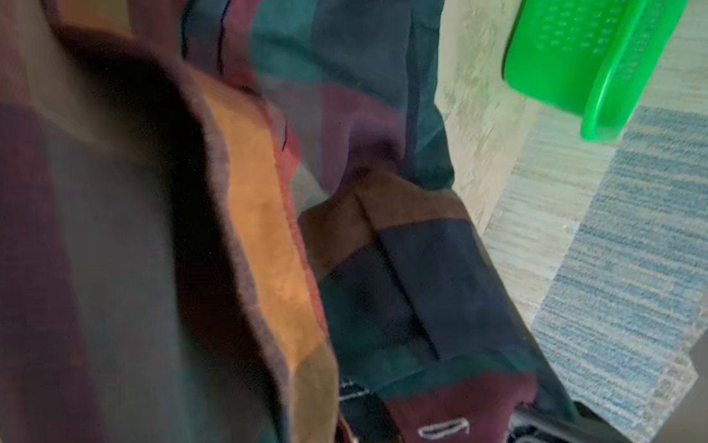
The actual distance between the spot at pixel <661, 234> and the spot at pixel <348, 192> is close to 0.577 m.
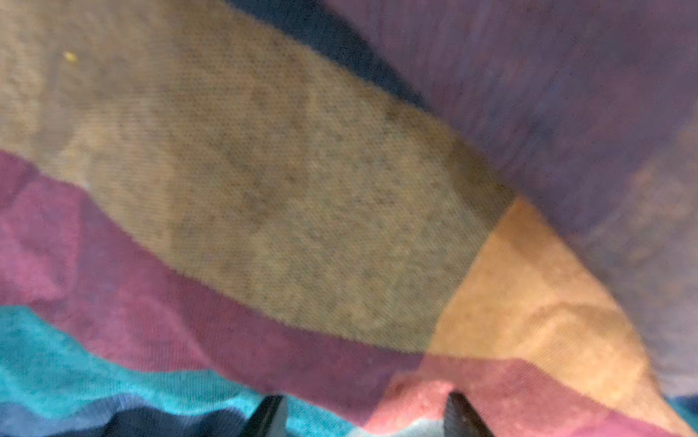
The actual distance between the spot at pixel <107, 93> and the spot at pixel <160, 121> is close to 0.010 m.
